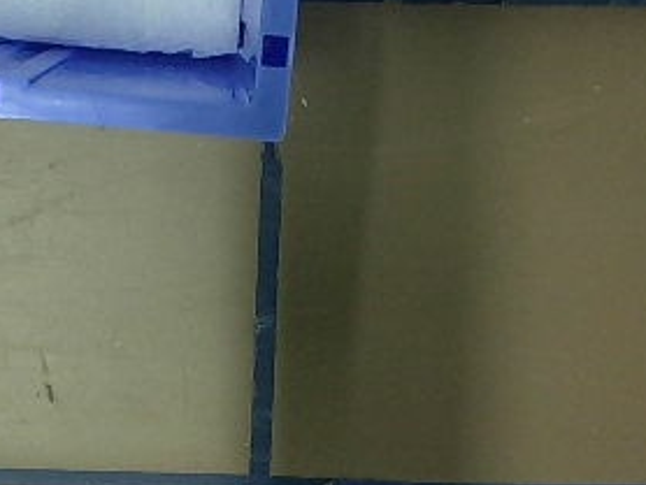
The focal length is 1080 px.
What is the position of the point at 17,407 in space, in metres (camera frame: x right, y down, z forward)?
(-0.147, 0.080, 0.511)

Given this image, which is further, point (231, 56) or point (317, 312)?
point (317, 312)

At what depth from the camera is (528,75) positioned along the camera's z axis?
502 millimetres

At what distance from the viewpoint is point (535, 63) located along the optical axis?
501 millimetres

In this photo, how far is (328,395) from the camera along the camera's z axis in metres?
0.528

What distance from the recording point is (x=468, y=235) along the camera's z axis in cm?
51.7

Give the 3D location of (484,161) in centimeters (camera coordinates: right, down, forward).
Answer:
(7.3, -3.8, 50.9)

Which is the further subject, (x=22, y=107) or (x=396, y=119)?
(x=396, y=119)

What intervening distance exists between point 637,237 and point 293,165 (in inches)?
6.42

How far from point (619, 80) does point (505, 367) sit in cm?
14.4

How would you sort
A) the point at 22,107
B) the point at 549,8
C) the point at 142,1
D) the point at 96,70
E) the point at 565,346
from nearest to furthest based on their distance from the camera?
the point at 22,107, the point at 96,70, the point at 142,1, the point at 549,8, the point at 565,346

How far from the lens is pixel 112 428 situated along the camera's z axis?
1.704 feet

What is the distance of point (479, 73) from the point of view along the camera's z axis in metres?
0.499

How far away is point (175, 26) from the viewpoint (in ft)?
1.460

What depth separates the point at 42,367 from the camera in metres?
0.508

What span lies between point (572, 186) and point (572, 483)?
0.146m

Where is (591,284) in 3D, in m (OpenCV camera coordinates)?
(0.124, 0.019, 0.529)

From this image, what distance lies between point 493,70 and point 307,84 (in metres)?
0.084

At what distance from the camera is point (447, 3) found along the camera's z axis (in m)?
0.490

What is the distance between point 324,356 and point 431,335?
0.051 metres

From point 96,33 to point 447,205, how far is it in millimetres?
181

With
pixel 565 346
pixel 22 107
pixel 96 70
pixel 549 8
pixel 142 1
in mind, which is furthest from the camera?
pixel 565 346

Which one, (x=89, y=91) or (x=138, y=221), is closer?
(x=89, y=91)
